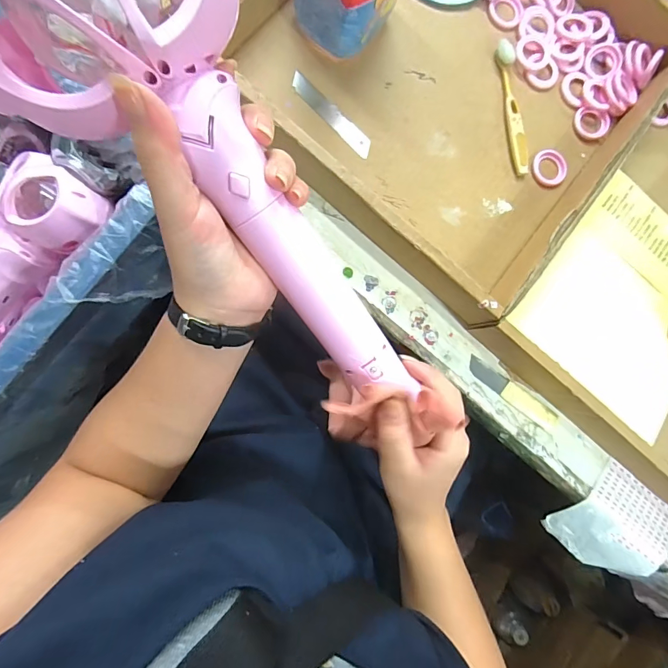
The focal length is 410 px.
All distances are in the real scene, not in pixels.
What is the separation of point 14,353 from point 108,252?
0.354 feet

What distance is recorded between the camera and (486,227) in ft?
1.351

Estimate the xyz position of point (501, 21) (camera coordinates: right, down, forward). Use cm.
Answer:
(17.5, -32.7, 42.8)

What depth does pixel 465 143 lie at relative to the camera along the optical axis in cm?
41.2

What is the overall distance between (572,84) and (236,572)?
54.5 cm

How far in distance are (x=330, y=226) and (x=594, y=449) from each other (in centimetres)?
35.4

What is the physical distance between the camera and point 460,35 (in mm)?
419

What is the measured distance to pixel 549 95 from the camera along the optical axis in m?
0.432

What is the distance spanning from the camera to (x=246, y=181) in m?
0.205

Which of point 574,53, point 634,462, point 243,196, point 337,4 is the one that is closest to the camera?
point 243,196

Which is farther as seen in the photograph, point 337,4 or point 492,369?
point 492,369

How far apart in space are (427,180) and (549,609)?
88.7 cm

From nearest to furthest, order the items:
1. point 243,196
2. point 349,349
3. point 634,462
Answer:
point 243,196 < point 349,349 < point 634,462

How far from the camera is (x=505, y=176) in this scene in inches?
16.44

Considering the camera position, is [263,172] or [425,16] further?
[425,16]

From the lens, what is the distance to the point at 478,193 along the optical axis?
0.412m

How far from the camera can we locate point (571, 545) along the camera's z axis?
0.445 meters

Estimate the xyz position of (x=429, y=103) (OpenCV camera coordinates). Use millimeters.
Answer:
(96, -231, 411)

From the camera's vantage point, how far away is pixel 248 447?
416 mm

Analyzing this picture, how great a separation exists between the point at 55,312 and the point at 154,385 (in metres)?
0.144

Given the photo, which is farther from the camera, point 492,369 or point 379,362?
point 492,369

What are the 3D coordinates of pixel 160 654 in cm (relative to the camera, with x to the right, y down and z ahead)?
(-7.6, 14.0, 17.8)

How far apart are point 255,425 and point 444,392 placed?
0.760 ft
